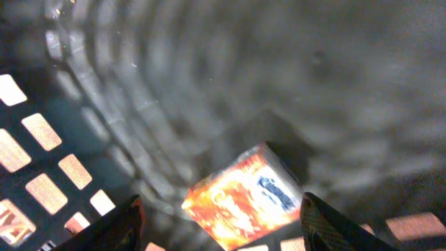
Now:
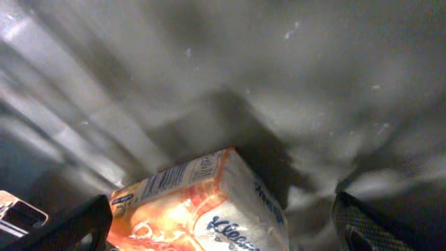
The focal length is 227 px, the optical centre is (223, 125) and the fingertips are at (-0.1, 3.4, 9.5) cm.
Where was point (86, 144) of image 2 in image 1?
[154, 166]
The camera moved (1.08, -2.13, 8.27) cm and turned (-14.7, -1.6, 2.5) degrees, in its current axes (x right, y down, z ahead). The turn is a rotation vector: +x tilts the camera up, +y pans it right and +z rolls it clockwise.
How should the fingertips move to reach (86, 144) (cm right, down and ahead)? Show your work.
Same point in image 1: (154, 166)
Lens distortion: small
With the camera's turn undone = (154, 166) rotated by (14.7, 1.6, -2.5) degrees = (162, 110)
Shift in x = 162 − 86 = 76 px
Pixels from centre = 162 − 223 = -61 px
Depth = (focal length × move right − pixels from centre × move ahead) ÷ shift = (227 × 1.08 − (-61) × 8.27) ÷ 76 = (245.16 − (-504.47)) ÷ 76 = 749.63 ÷ 76 = 9.9 cm
Right of the camera = (x − centre x) × depth ÷ focal length = (86 − 223) × 9.9 ÷ 227 = -6.0 cm
Down from the camera = (y − centre y) × depth ÷ focal length = (144 − 125) × 9.9 ÷ 227 = 0.8 cm
From the fingertips = (right, down, depth) − fingertips = (-6.0, 0.8, 9.9) − (-0.1, 3.4, 9.5) = (-5.9, -2.6, 0.4) cm
If I closed now, would that point be between the fingertips? no
